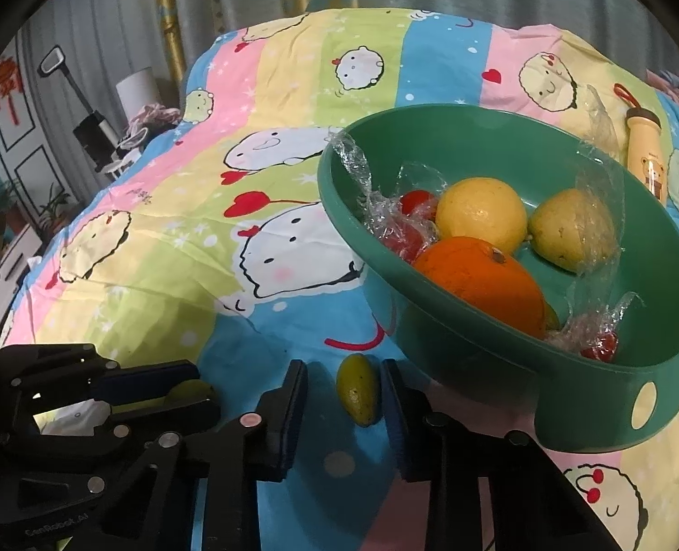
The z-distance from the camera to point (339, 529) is 0.075 m.
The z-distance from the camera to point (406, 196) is 0.176 m.
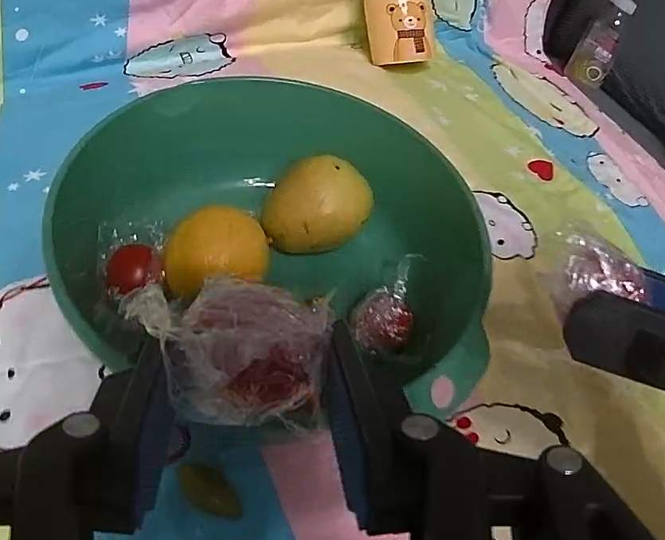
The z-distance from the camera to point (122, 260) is 0.236 m.
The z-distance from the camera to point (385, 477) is 0.077 m.
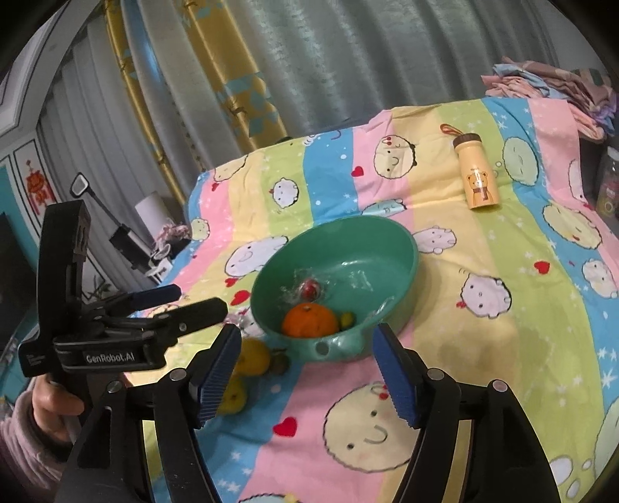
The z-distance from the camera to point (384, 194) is 0.471 m.
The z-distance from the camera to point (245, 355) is 0.251 m.
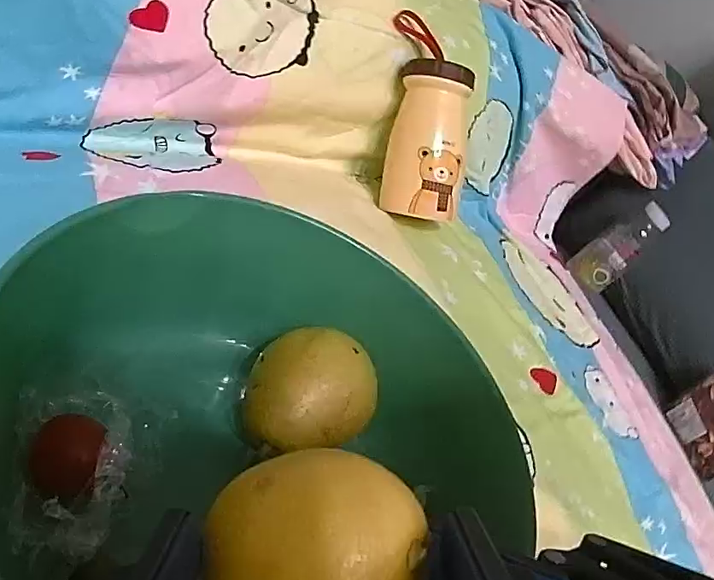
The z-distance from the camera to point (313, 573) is 0.095 m.
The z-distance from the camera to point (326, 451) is 0.124 m.
